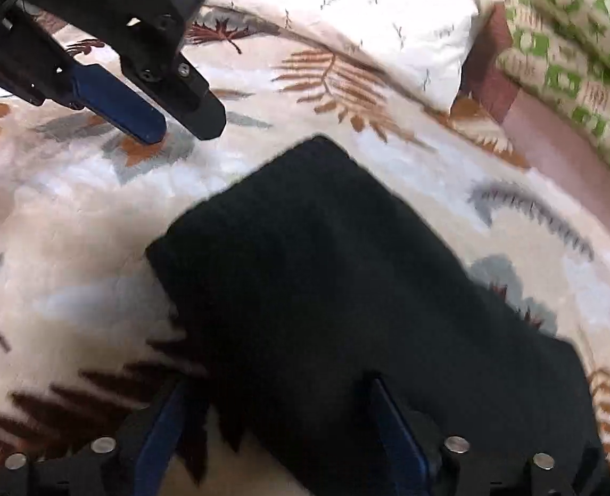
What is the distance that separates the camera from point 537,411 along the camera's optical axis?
0.119 meters

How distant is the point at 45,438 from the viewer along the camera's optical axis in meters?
0.075

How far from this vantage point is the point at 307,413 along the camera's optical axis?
9.7 centimetres

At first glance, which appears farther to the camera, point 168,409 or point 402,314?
point 402,314

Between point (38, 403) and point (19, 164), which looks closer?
point (38, 403)

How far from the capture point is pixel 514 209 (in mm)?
255

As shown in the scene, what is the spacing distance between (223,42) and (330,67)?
0.116 metres

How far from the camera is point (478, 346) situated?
0.129 metres

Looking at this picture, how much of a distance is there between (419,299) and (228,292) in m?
0.077

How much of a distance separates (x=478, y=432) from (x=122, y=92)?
0.694 feet

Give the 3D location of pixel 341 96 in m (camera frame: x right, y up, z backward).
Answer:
(0.035, 0.136, -0.270)

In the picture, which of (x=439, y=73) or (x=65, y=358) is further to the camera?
(x=439, y=73)

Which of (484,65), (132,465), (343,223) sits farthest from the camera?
(484,65)

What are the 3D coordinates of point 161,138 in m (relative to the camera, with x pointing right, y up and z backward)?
(-0.070, 0.056, -0.145)

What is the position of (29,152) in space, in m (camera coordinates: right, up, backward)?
(-0.173, 0.070, -0.149)

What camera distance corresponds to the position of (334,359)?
10.6 cm

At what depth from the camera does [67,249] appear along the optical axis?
12.2cm

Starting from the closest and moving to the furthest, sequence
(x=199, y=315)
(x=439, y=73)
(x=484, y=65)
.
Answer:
(x=199, y=315)
(x=439, y=73)
(x=484, y=65)

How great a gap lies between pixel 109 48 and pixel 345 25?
0.805ft

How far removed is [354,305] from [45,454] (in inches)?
5.11

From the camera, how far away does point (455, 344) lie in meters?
0.125

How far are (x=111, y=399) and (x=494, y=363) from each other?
162 mm

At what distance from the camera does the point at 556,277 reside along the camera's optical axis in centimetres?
22.1
